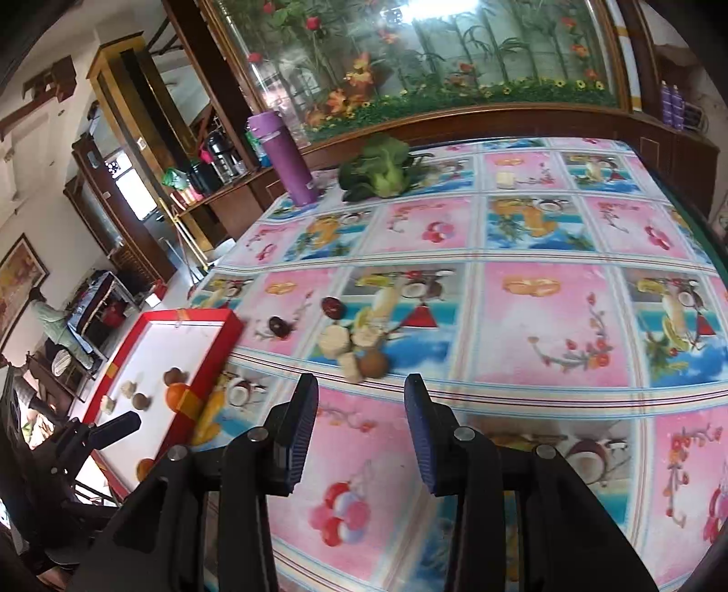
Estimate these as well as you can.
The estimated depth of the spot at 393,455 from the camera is 6 inches.
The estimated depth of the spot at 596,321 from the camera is 6 inches.
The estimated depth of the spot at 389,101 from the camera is 42 inches.
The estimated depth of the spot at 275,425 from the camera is 3 inches.
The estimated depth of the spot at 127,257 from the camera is 115 inches.
